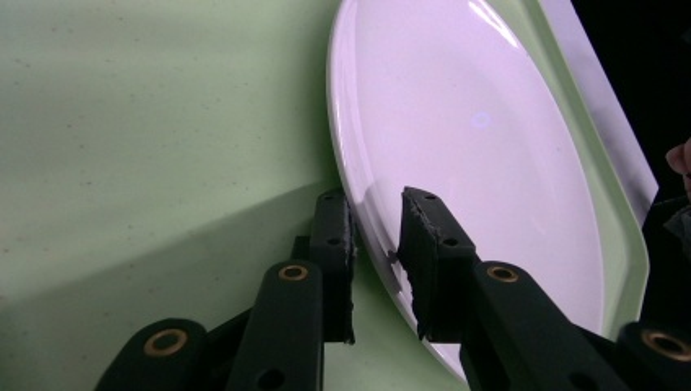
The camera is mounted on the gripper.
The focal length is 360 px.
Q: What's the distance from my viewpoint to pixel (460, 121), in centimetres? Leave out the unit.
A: 18.2
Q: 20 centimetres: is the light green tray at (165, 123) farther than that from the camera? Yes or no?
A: no
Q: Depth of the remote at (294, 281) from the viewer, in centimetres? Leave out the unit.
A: no remote in view
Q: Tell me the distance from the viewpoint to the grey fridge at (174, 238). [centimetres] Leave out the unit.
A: not in frame
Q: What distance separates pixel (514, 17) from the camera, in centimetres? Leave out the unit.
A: 28.7
